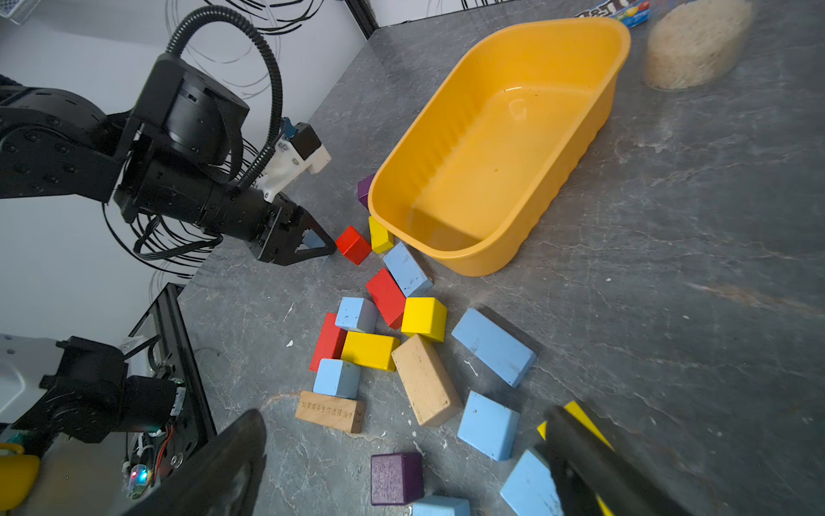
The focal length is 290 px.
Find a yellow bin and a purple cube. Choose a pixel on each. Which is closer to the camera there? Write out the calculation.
Yellow bin: pixel (477, 169), depth ≈ 32.7 cm
Purple cube: pixel (396, 470), depth ≈ 20.7 cm
Compare the depths: 20.7 < 32.7
Closer: purple cube
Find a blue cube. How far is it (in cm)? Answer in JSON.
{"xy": [488, 420], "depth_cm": 19.2}
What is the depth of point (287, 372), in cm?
34.4
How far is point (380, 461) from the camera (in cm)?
21.5
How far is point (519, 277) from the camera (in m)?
0.253
